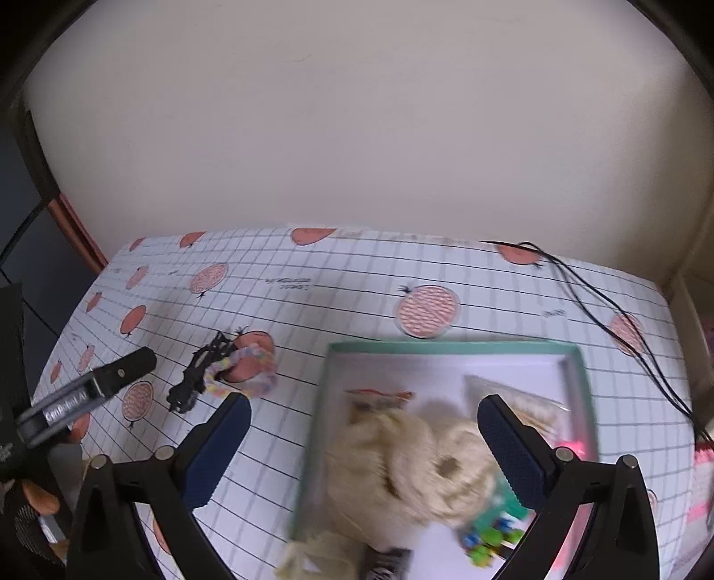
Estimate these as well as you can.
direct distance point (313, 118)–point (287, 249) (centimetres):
19.3
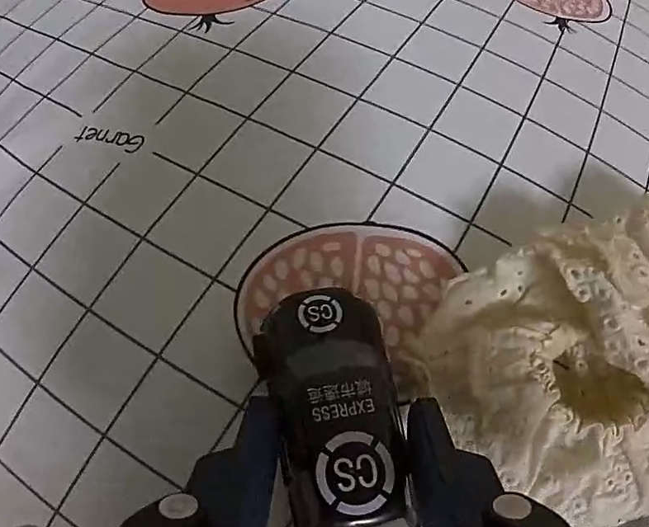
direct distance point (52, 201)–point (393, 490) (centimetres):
14.9
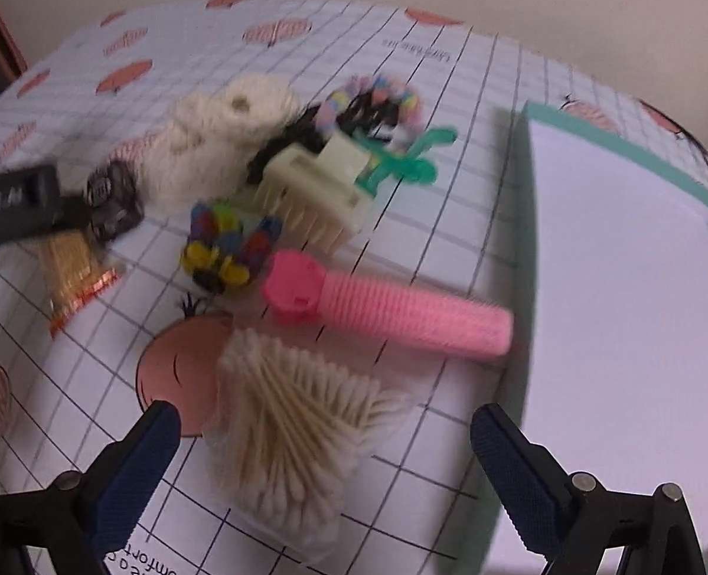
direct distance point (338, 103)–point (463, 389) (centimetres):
16.6
